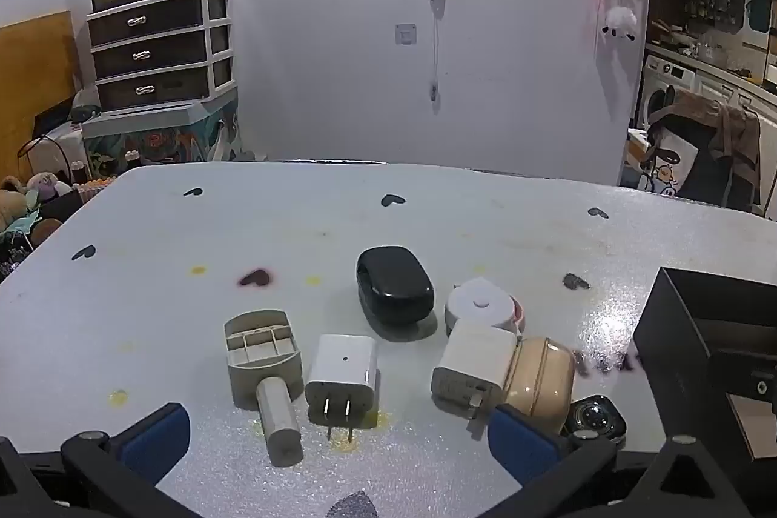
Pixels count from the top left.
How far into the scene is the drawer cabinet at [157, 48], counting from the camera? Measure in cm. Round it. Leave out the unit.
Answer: 89
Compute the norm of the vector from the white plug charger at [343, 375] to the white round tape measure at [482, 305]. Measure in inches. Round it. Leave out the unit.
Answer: 5
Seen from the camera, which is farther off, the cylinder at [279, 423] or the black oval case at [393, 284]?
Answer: black oval case
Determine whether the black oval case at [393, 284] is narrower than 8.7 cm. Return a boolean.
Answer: True
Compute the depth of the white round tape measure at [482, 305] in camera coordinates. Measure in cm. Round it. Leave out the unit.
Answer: 31
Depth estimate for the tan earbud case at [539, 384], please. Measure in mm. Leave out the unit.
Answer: 232
